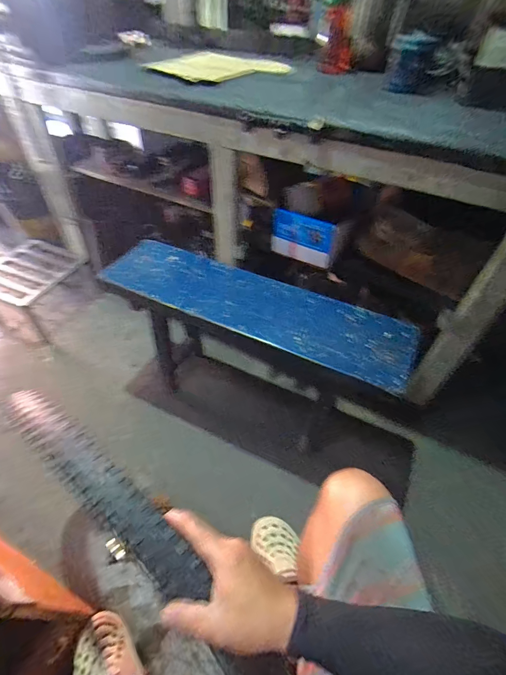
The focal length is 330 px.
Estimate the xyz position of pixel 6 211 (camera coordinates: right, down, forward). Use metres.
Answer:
(-1.081, -0.551, 1.457)

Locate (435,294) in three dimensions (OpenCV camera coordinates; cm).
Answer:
(48.7, -11.5, 88.7)

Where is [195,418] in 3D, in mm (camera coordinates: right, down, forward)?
(-195, 276, 1128)

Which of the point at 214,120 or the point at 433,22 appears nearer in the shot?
the point at 214,120

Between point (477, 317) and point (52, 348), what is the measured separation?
1.469 meters

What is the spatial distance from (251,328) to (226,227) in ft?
1.303

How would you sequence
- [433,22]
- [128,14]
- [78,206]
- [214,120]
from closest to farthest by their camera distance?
[214,120] → [433,22] → [128,14] → [78,206]

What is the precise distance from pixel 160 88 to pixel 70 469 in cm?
93.3

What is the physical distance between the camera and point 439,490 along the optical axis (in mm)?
1006

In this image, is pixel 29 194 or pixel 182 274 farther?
pixel 29 194

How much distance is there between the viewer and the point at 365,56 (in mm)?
959

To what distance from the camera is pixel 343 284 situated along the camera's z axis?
44.28 inches

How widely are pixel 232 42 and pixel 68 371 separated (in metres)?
1.422

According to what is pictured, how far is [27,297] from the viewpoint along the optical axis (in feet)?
4.005

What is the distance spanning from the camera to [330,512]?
0.511 metres

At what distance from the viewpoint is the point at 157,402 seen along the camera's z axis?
117.3 centimetres

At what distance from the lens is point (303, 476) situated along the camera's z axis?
104.4 cm

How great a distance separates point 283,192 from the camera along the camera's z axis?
101.2cm

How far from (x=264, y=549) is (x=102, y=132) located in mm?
1667

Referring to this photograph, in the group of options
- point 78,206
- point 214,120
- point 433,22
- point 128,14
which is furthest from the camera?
point 78,206

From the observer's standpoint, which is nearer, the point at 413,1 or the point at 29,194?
the point at 413,1

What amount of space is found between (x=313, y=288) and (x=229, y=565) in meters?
0.874

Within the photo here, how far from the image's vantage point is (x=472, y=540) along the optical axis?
3.130 ft
